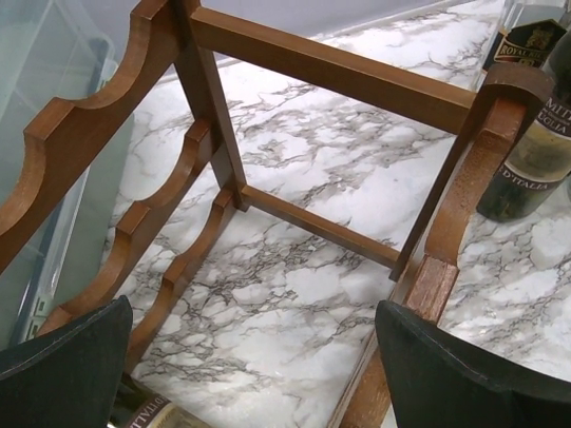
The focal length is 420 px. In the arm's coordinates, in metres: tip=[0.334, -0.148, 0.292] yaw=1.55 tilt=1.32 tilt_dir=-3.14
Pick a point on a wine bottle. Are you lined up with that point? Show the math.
Wine bottle: pixel (532, 25)
Going straight down, the gripper lands at: (285, 401)
Offset right in the picture ≈ 0.220 m
Offset up in the picture ≈ 0.282 m
Picture right, in the arm's axes = (cos(yaw), sin(yaw)) = (cos(1.55), sin(1.55)) = (0.021, 1.000)
Picture up, in the arm's axes = (-sin(yaw), cos(yaw)) = (-1.000, 0.021)
Move = offset right · picture right + offset up · picture up = 0.220 · (0.021, 1.000) + 0.282 · (-1.000, 0.021) = (-0.277, 0.226) m
Goal = tip + move = (0.334, -0.148) + (-0.277, 0.226) = (0.057, 0.078) m
Length of the move = √((-0.277)² + 0.226²) = 0.357 m
Lined up (within 0.02 m)? 0.357 ≥ 0.02, so no
